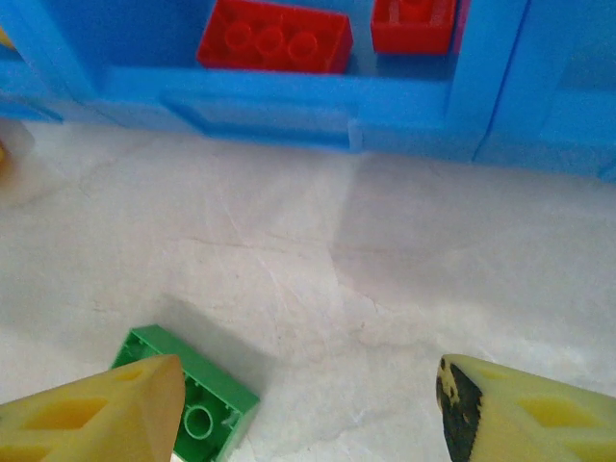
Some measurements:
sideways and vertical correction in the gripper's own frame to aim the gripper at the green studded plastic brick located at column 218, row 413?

left 37 mm, then down 65 mm

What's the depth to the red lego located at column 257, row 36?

168 mm

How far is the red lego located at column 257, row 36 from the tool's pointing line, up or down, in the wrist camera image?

up 77 mm

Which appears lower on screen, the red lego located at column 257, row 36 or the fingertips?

the fingertips

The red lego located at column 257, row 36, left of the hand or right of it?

left

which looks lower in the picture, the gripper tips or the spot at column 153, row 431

the spot at column 153, row 431

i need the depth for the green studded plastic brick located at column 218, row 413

158 mm

